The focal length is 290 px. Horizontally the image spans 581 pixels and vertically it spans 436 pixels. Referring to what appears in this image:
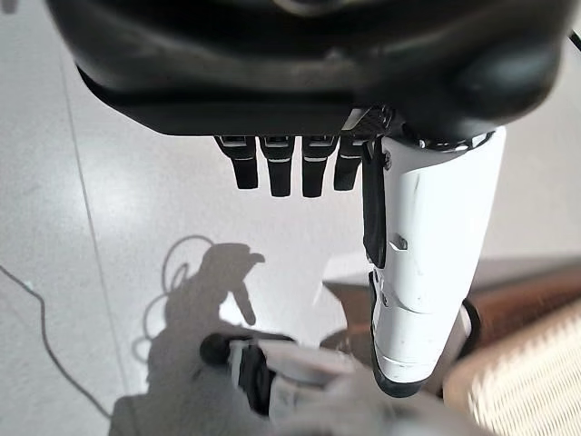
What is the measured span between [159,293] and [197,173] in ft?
0.81

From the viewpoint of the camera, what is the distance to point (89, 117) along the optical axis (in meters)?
0.59

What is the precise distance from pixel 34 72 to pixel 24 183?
9.39 inches

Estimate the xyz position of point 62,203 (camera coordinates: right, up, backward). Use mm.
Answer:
(-429, 18, -537)

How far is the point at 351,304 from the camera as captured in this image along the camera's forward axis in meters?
0.62

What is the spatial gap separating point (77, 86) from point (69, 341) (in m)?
0.49

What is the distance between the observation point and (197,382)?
50.6 cm

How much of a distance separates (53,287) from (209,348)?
0.28 metres

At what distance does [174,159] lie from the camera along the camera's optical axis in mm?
615

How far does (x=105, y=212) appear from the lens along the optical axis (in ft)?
1.80

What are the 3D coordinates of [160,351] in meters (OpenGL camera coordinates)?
(-0.235, -0.237, -0.506)

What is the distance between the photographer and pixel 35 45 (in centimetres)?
60.4

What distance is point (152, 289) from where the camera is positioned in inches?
20.88

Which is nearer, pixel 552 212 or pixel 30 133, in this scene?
pixel 30 133

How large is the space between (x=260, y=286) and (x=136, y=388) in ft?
0.84

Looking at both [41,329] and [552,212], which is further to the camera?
[552,212]

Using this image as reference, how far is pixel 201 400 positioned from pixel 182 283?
198mm

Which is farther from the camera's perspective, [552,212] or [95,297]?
[552,212]

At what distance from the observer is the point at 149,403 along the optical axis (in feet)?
1.58

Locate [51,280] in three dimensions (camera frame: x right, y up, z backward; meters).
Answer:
(-0.418, -0.115, -0.500)

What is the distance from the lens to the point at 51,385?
45.9 centimetres
